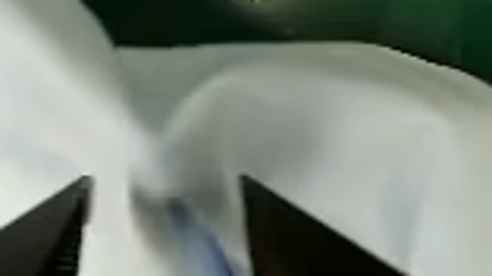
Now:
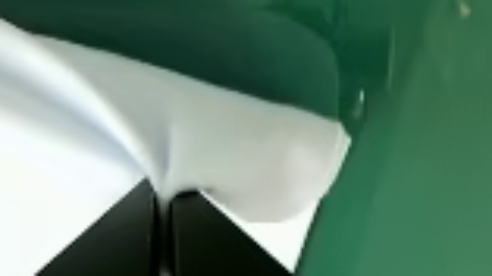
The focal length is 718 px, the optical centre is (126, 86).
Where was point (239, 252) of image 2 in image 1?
on the gripper
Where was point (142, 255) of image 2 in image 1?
on the gripper
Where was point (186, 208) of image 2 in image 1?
on the gripper
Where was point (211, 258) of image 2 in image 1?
on the gripper
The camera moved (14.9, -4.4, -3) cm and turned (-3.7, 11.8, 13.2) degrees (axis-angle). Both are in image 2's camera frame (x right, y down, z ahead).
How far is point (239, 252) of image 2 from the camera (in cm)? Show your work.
In image 1: it moves with the camera, so can't triangulate
Estimated depth ≈ 12.4 cm
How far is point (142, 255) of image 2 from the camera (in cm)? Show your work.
In image 1: it moves with the camera, so can't triangulate
Estimated depth ≈ 12.0 cm
